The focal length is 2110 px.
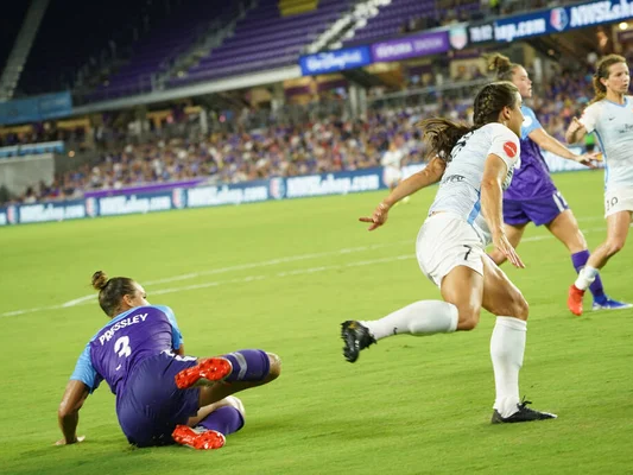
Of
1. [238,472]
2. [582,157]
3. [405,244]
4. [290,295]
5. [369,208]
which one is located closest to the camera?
[238,472]

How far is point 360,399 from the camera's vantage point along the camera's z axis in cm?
1417

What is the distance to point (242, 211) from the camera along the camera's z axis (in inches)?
2776

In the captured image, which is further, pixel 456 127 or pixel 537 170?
pixel 537 170

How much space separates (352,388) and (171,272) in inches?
834

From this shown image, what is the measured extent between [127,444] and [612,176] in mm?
7896

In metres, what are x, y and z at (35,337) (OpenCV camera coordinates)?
(-3.21, 1.14, 24.05)

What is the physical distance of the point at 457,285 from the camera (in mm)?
11590

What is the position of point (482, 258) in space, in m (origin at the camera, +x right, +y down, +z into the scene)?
(0.95, 0.12, 12.03)

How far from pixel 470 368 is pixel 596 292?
15.1 ft

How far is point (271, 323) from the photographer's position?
22.6 m

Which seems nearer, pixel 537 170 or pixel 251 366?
pixel 251 366

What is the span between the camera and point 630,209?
62.5ft

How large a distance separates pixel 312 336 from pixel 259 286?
375 inches

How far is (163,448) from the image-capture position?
12325 millimetres

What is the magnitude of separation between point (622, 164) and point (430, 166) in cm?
653

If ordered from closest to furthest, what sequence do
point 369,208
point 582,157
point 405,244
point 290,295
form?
point 582,157, point 290,295, point 405,244, point 369,208

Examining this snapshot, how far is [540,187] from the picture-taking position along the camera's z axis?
770 inches

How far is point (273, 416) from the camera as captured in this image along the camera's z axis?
13.8 meters

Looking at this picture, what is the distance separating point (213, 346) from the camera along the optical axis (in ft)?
66.7

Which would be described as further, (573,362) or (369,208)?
(369,208)

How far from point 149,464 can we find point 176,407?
2.14 ft

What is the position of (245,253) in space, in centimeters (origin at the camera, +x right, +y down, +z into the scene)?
(-135, 30, 3994)
